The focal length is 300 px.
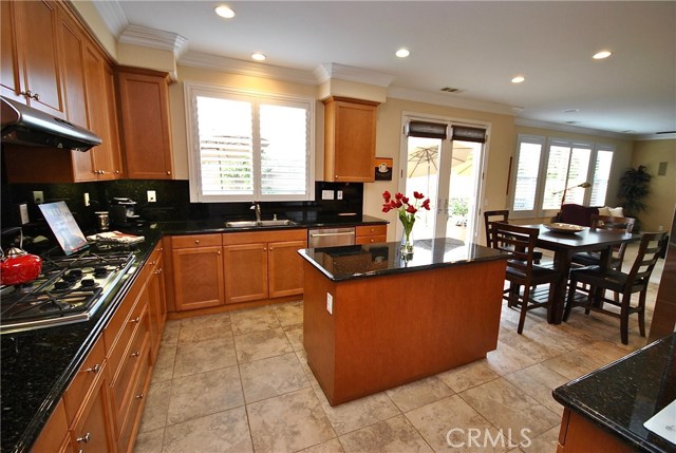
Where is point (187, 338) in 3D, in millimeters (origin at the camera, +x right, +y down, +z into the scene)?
(-1358, 1010, 2707)

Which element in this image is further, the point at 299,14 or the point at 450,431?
the point at 299,14

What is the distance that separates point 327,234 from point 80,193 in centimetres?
231

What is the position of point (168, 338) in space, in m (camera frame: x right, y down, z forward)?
(-1.53, 1.01, 2.70)

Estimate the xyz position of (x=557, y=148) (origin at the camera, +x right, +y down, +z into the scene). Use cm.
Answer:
(461, -164, 630)

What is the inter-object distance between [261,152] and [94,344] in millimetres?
2802

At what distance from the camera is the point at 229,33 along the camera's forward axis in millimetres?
2656

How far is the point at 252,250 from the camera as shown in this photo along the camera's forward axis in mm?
3182

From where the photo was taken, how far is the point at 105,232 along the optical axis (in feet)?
8.23

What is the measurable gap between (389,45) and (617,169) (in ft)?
25.8

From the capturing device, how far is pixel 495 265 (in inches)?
90.0

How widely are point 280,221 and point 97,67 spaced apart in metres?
2.07

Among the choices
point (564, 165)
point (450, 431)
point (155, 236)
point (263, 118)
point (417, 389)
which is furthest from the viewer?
point (564, 165)

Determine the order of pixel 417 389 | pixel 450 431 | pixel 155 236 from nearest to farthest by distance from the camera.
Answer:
pixel 450 431, pixel 417 389, pixel 155 236

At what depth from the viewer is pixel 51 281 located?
1442 mm

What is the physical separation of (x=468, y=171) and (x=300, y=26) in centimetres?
362

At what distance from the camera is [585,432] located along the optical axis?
0.76m

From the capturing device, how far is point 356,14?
230 cm

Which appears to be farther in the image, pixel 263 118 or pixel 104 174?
pixel 263 118

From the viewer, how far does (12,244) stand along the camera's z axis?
1727mm

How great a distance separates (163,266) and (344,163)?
2302mm

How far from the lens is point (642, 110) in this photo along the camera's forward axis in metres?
4.84

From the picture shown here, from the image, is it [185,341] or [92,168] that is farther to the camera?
[185,341]
